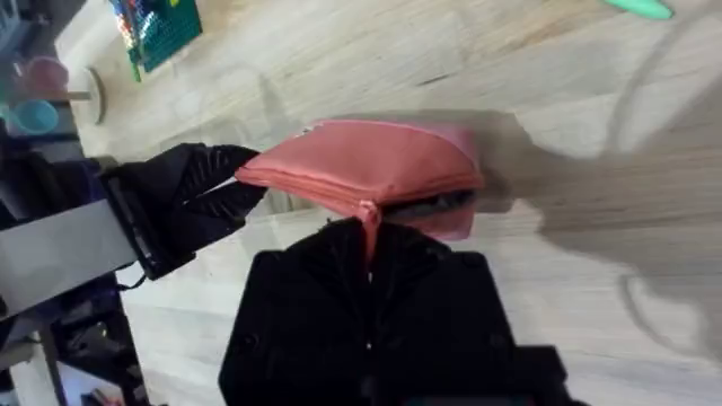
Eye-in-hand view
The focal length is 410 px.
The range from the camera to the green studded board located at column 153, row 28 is 0.579 meters.
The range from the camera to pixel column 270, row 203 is 0.504 meters.
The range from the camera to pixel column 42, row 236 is 0.303 meters.
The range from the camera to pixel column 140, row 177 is 0.357 meters.
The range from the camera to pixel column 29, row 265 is 0.293 meters.
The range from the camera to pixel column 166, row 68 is 0.587 meters.
